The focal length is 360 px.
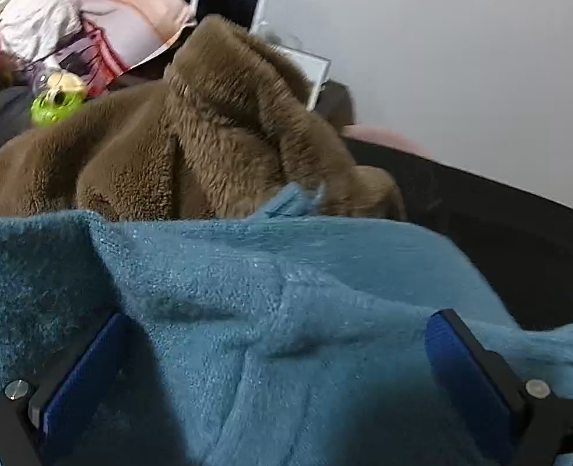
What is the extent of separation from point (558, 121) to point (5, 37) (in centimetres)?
170.8

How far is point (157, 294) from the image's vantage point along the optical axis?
9.3 cm

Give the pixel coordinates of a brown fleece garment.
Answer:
(191, 138)

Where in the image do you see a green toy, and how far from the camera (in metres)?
[54,103], 0.352 metres

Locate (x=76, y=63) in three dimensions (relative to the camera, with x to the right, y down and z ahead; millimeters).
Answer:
(-603, -480, 821)

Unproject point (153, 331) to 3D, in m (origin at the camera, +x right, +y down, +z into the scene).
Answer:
(-0.039, 0.029, 0.098)

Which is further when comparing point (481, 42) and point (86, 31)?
point (86, 31)

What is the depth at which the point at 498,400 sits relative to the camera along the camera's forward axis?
0.07 meters

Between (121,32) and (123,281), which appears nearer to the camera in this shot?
(123,281)

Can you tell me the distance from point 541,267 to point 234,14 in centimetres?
83.5

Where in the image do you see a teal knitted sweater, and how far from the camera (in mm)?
(261,313), 95 mm

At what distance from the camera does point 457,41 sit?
75.9 cm

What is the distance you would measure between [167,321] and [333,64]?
101.1cm

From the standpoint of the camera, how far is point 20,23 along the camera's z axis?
2.561ft

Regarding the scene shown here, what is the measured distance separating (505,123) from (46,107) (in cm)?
104.8

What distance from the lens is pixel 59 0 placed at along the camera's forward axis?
0.84 m

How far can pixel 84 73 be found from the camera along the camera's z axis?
0.82 metres

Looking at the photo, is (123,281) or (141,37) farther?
(141,37)

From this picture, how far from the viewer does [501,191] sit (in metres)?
0.47

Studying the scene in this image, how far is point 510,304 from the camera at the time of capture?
13.17 inches
